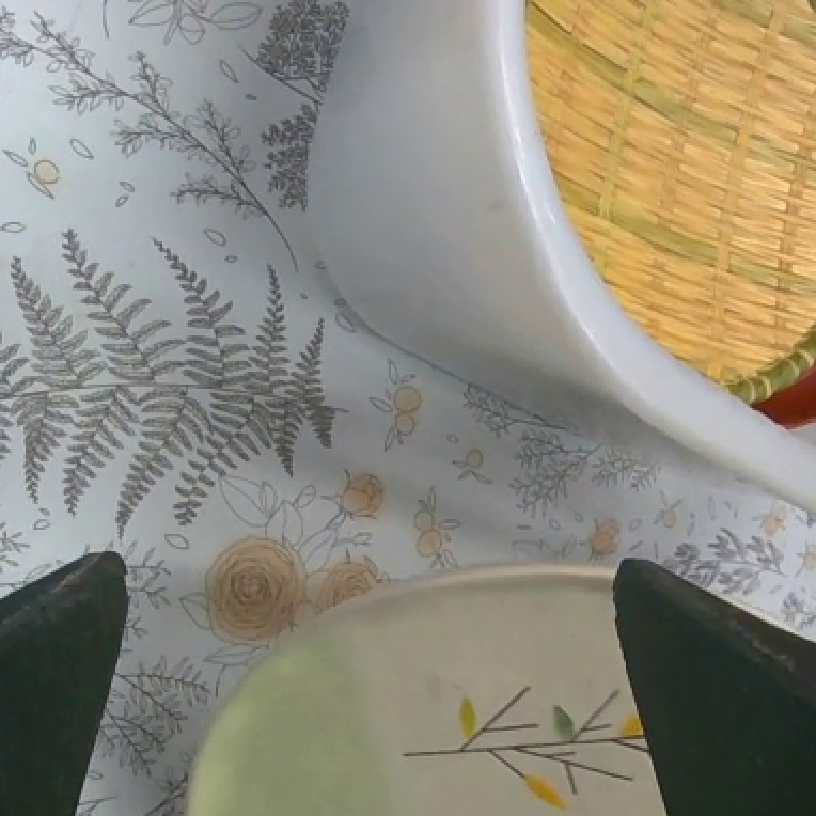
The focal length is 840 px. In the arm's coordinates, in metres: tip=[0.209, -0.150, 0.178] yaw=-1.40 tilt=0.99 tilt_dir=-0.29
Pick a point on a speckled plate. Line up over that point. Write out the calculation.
Speckled plate: at (424, 799)
Spot straight below the gripper: (107, 519)
Gap right in the image ≈ 0.060 m
Gap up in the image ≈ -0.075 m
Image right, in the arm's axes = (cos(yaw), sin(yaw)) = (cos(-1.40), sin(-1.40)) = (0.170, -0.985)
Image up, in the arm's axes = (-sin(yaw), cos(yaw)) = (0.985, 0.170)
Move = gap right × image right + gap up × image up = 0.060 × (0.170, -0.985) + (-0.075) × (0.985, 0.170) = (-0.064, -0.072) m
Goal = tip + move = (0.209, -0.150) + (-0.064, -0.072) = (0.145, -0.222) m
Length of the move = √((-0.064)² + (-0.072)²) = 0.096 m
Already lined up (within 0.02 m)? 0.096 ≥ 0.02, so no
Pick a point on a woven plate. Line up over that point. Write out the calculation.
Woven plate: at (708, 112)
Spot straight below the gripper: (107, 519)
Gap right in the image ≈ 0.182 m
Gap up in the image ≈ 0.145 m
Image right, in the arm's axes = (cos(yaw), sin(yaw)) = (cos(-1.40), sin(-1.40)) = (0.170, -0.985)
Image up, in the arm's axes = (-sin(yaw), cos(yaw)) = (0.985, 0.170)
Move = gap right × image right + gap up × image up = 0.182 × (0.170, -0.985) + 0.145 × (0.985, 0.170) = (0.174, -0.155) m
Goal = tip + move = (0.209, -0.150) + (0.174, -0.155) = (0.383, -0.305) m
Length of the move = √(0.174² + (-0.155)²) = 0.233 m
Already lined up (within 0.02 m)? 0.233 ≥ 0.02, so no
